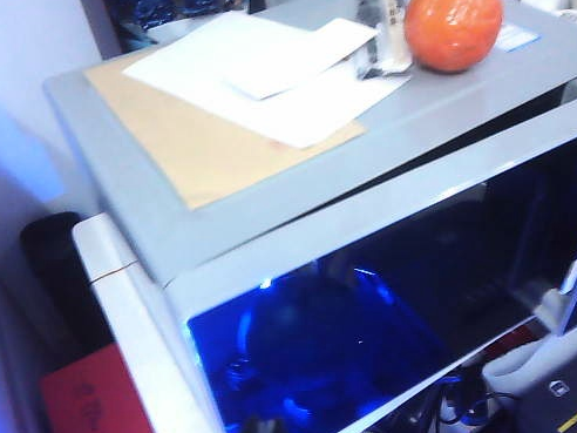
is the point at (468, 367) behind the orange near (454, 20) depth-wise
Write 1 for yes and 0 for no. 1
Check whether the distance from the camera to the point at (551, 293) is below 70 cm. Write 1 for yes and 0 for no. 1
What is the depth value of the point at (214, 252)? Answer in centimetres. approx. 32 cm
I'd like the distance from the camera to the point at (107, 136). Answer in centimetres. approx. 42 cm
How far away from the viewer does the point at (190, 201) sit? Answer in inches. approx. 14 in
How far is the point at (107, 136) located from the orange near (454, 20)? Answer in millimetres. approx. 278 mm
